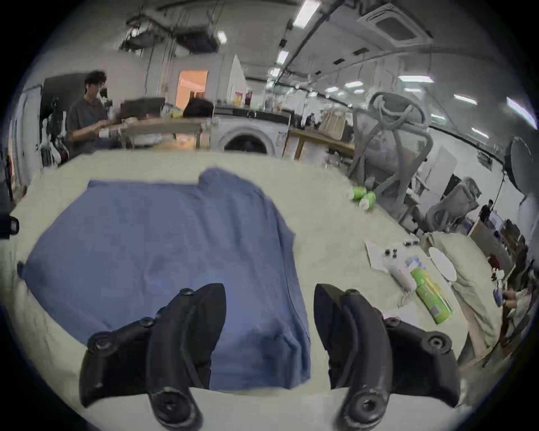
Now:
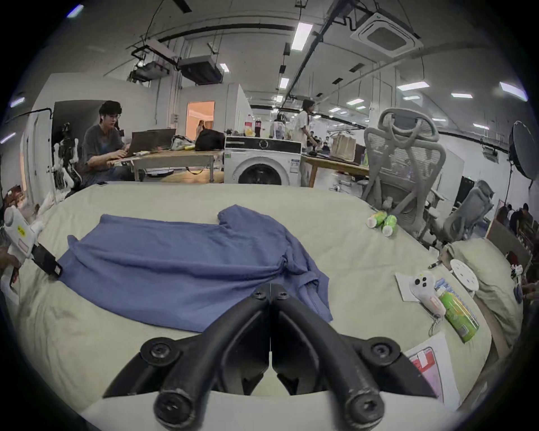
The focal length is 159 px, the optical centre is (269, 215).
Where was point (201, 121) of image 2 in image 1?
[192, 92]
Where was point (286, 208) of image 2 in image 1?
[266, 175]
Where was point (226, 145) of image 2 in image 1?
[214, 113]
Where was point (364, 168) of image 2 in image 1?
[350, 147]
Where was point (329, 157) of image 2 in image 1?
[317, 133]
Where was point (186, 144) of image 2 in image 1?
[174, 111]
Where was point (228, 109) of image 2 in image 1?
[221, 79]
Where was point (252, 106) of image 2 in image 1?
[246, 78]
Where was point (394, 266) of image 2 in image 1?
[366, 236]
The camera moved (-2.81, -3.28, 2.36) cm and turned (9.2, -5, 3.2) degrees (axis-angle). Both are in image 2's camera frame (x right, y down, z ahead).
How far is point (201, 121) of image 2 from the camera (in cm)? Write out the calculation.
Match in image 1: (192, 92)
Lens distortion: too large to triangulate
Depth ≈ 489.4 cm
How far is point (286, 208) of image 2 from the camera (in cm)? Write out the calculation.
Match in image 1: (266, 175)
Lens distortion: small
Without the rotation = (266, 175) rotated by (-9.2, 5, -3.2) degrees = (278, 201)
Shift in x = 278 - 286 = -8 px, too small to triangulate
Depth ≈ 60.5 cm
